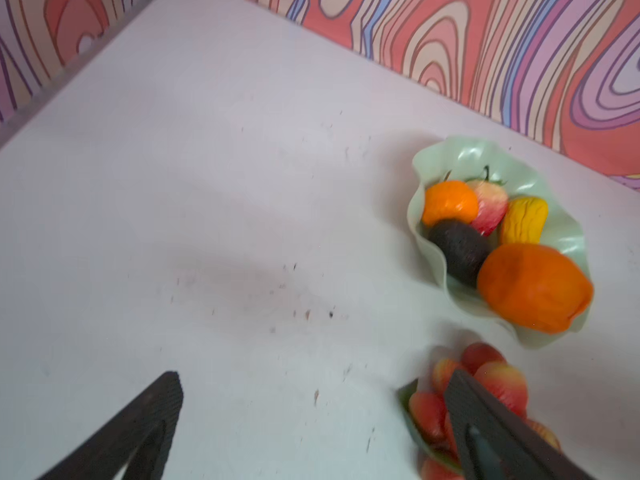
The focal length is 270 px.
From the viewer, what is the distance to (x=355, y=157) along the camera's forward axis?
1.159 ft

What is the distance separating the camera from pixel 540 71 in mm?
455

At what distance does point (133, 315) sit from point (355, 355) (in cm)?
19.3

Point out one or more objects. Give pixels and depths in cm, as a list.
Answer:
- pale green fruit bowl [460,150]: 33.4 cm

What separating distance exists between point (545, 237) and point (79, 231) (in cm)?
49.6

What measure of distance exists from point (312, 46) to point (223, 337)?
41.5 cm

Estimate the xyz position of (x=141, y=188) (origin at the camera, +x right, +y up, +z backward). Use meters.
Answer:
(-0.172, 0.047, -0.251)

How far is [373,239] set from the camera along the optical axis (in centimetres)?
31.1

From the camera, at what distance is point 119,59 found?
30.0 cm

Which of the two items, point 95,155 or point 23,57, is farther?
point 23,57

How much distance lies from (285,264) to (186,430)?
14.4 centimetres

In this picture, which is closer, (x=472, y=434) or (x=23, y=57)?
(x=472, y=434)

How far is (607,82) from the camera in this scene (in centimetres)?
44.9

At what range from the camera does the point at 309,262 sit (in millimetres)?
275

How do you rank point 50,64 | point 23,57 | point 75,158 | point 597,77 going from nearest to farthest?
point 75,158 → point 23,57 → point 50,64 → point 597,77

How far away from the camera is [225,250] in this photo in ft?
0.830

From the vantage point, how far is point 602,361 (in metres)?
0.346

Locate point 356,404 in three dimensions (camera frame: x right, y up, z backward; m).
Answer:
(0.031, -0.134, -0.238)
